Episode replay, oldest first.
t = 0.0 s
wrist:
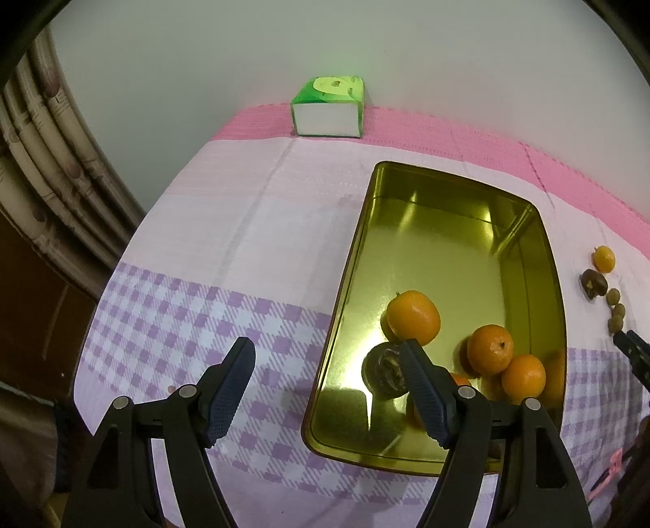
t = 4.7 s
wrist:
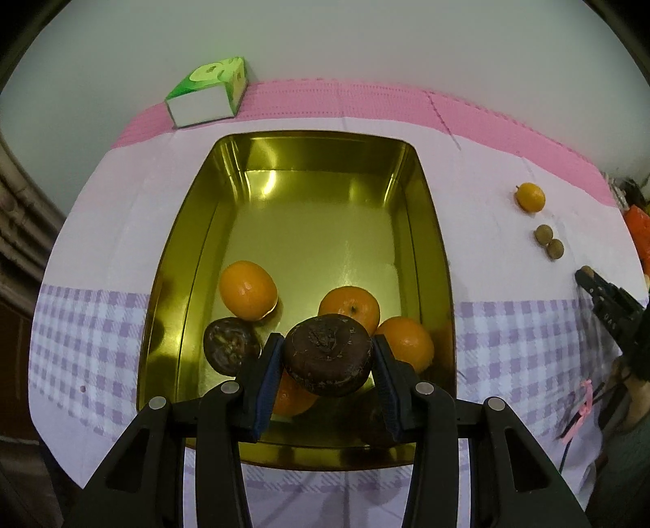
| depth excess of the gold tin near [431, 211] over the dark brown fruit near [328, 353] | 0.060 m |
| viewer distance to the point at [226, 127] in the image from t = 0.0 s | 0.373 m |
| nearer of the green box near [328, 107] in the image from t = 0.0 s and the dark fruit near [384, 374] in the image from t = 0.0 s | the dark fruit |
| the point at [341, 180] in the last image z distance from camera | 0.225 m |
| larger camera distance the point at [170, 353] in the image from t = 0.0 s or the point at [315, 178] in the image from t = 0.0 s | the point at [315, 178] in the image from t = 0.0 s |
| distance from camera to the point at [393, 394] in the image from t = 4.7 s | 0.074 m |
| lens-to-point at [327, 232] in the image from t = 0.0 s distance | 0.231 m |
